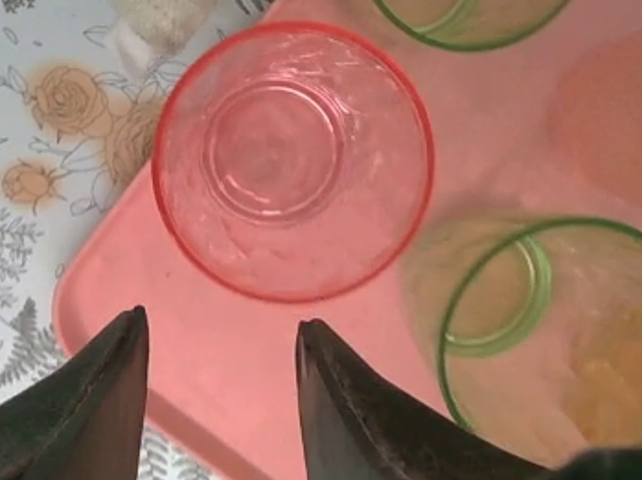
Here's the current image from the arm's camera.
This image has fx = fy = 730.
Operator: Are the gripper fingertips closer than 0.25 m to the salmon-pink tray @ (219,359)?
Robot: Yes.
